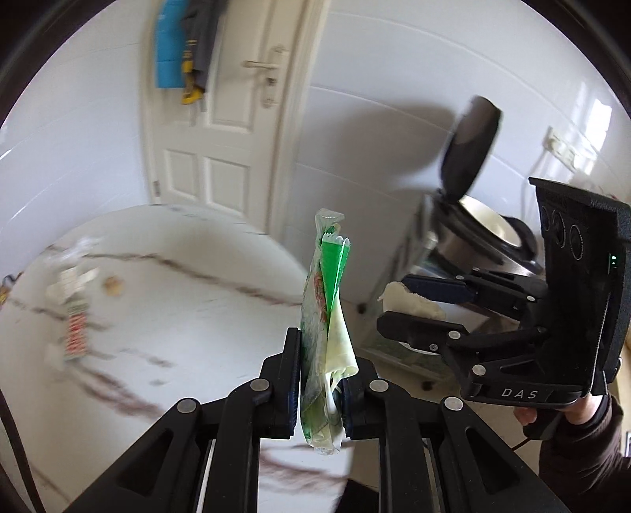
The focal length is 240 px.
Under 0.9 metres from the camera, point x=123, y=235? yes
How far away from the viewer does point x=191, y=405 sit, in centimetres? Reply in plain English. The estimated depth of point x=191, y=405 from the camera is 6.2 centimetres.
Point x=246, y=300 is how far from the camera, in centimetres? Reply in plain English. From the viewpoint of this photo, point x=246, y=300 is 34.8 centimetres away.
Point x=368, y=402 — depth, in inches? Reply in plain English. From the viewpoint of this photo, point x=368, y=402 is 2.8 inches away.
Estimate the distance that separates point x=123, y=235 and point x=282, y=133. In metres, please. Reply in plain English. A straight line from point x=123, y=235 to point x=282, y=133 would be 0.683 metres long.
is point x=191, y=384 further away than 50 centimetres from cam no
